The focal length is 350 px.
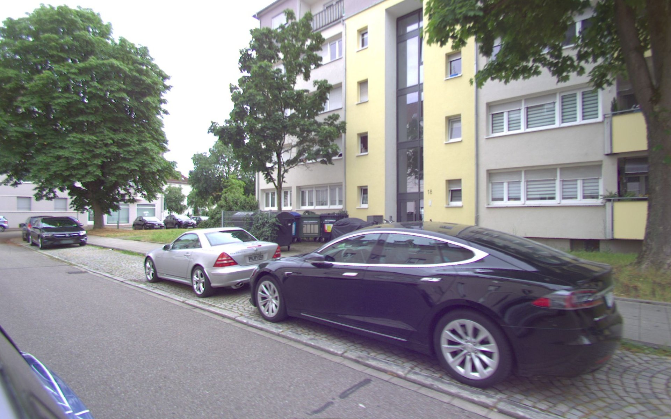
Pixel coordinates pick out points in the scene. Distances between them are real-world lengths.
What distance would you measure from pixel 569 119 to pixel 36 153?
105 feet

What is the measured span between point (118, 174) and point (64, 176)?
311 cm

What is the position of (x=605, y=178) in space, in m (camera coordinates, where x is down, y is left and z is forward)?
(-0.97, -9.24, 11.73)

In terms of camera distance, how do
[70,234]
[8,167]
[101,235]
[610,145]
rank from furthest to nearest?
1. [8,167]
2. [101,235]
3. [70,234]
4. [610,145]

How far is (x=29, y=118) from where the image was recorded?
26.0m

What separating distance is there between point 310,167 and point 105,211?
1889 centimetres

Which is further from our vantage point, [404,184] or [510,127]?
[404,184]

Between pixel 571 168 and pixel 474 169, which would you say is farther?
pixel 474 169

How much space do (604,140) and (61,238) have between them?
74.8 ft

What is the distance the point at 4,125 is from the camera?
74.3 ft

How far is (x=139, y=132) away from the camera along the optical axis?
28.2 m

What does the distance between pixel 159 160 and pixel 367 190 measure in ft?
59.2

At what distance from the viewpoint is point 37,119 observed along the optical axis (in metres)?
28.5

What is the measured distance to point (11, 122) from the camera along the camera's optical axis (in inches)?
962

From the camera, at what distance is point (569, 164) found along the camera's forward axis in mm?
12635

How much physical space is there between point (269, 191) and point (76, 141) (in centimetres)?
1325

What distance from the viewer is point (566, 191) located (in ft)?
41.8

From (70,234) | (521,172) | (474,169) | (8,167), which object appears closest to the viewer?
(521,172)

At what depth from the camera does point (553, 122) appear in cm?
1300

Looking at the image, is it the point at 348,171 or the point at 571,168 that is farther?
the point at 348,171

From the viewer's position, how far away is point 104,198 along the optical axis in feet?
91.1

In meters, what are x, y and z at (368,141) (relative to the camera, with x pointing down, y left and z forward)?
(-3.76, -2.17, 20.05)

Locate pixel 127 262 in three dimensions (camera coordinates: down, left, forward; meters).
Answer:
(1.78, 6.82, 11.73)
